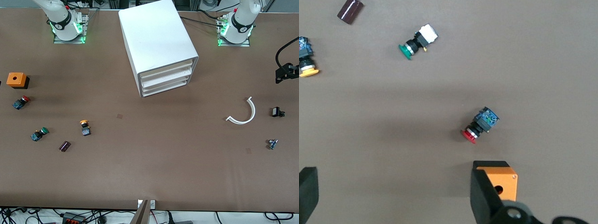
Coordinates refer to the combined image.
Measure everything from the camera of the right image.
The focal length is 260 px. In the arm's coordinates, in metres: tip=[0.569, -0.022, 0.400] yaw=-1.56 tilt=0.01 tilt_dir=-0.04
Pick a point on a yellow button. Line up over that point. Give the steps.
Yellow button: at (302, 55)
Where the gripper would land: (407, 88)
Error right in the picture ≈ -0.207 m
Error up in the picture ≈ 0.073 m
Picture right, in the arm's axes = (cos(yaw), sin(yaw)) = (cos(-1.56), sin(-1.56)) = (0.011, -1.000)
Picture up, in the arm's axes = (-sin(yaw), cos(yaw)) = (1.000, 0.011)
Move = error right · picture right + error up · picture up = -0.207 · (0.011, -1.000) + 0.073 · (1.000, 0.011) = (0.071, 0.208) m
Target = tip + move = (0.569, -0.022) + (0.071, 0.208) = (0.640, 0.186) m
Length of the move = √(0.071² + 0.208²) = 0.220 m
Lined up before the move (within 0.02 m)? 0.220 ≥ 0.02, so no
